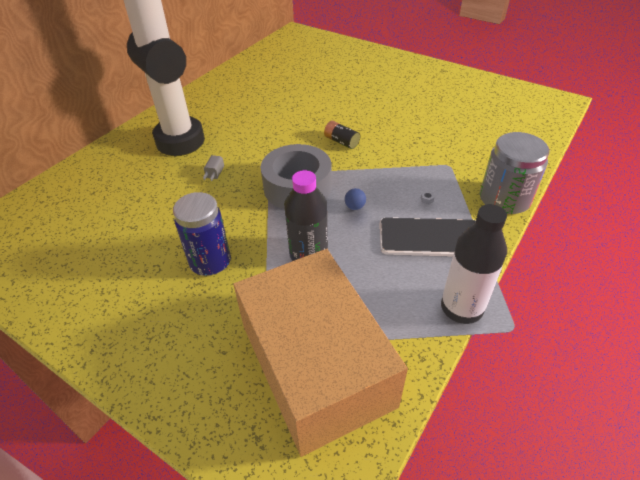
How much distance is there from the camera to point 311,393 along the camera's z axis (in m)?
0.46

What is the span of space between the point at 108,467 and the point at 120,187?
0.79m

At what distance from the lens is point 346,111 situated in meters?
0.97

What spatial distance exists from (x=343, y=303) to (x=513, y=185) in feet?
1.15

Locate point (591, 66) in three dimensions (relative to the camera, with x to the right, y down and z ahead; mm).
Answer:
(1469, -939, 2590)

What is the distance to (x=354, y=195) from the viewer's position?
745 millimetres

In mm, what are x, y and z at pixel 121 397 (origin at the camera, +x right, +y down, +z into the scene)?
(-232, 184, 559)

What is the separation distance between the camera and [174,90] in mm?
813

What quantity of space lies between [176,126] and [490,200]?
55.2cm

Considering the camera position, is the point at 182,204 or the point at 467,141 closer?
the point at 182,204

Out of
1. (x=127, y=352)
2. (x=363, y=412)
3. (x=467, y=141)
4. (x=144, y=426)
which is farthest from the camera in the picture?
(x=467, y=141)

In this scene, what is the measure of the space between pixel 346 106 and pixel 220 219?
47.0 cm

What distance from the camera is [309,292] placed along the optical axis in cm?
54.2

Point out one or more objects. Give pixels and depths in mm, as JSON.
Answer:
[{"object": "bottle", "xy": [475, 266], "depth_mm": 538}, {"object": "battery", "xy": [342, 134], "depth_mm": 870}]

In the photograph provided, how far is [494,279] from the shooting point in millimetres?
559

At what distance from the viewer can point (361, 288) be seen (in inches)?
25.97

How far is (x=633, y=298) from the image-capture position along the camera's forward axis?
1.53m

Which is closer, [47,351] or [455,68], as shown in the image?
[47,351]
